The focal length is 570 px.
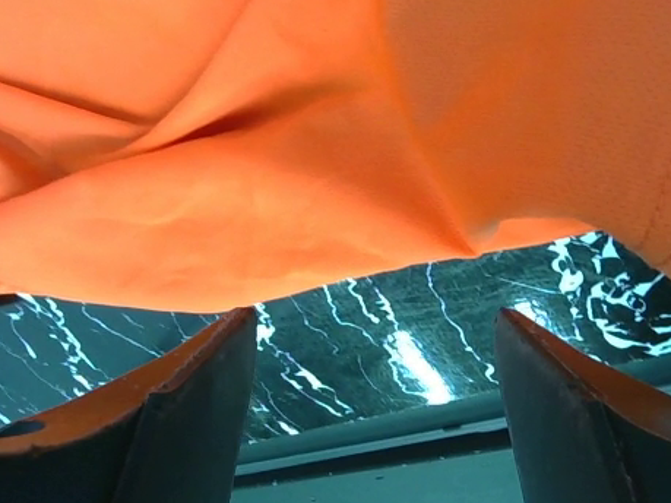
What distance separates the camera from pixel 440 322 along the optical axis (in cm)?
26.2

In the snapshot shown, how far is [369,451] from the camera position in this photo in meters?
0.349

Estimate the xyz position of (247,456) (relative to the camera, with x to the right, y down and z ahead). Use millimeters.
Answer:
(-59, 140, 394)

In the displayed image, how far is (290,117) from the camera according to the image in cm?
19.7

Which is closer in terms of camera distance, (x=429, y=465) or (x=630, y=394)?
(x=630, y=394)

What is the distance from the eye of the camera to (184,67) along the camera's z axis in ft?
0.707

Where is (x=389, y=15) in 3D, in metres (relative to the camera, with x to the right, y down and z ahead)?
(0.016, -0.068, 0.164)

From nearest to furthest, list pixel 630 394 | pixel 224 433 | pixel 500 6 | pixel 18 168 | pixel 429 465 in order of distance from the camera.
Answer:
pixel 630 394 < pixel 224 433 < pixel 500 6 < pixel 18 168 < pixel 429 465

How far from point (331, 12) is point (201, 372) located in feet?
0.390

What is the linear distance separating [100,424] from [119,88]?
0.182 metres

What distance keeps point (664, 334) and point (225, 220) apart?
0.603 feet

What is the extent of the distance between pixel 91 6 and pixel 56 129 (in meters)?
0.059

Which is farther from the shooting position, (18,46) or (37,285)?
(37,285)

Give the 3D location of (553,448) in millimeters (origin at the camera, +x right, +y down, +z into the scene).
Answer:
(39, 35, 100)

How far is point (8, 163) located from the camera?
25.2cm

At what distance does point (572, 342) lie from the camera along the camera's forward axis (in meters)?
0.245

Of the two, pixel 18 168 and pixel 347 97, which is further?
pixel 18 168

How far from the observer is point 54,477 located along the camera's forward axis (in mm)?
61

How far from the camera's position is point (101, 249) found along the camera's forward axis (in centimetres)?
24.5

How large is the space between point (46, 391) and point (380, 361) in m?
0.259

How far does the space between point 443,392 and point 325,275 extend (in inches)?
4.55

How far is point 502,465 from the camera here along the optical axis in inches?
12.43

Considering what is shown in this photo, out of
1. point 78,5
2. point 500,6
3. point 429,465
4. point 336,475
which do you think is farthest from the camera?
point 336,475
